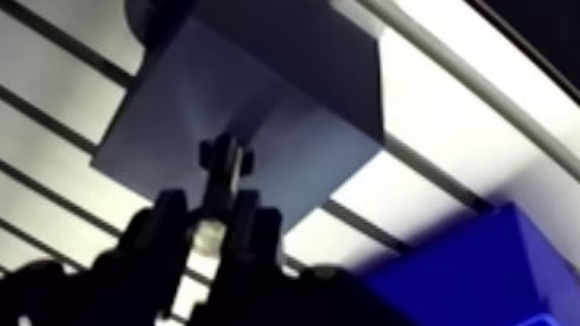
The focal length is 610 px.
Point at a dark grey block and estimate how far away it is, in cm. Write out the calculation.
Location: (264, 70)
Endpoints: (159, 51), (361, 164)
Apparent size = √((361 − 159)² + (164 − 51)²) = 231 px
True size ≈ 7.4 cm
Depth = focal length × true size / apparent size = 610 × 7.4 / 231 = 19.5 cm
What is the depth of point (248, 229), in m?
0.152
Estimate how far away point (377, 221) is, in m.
0.315
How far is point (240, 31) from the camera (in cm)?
18.2
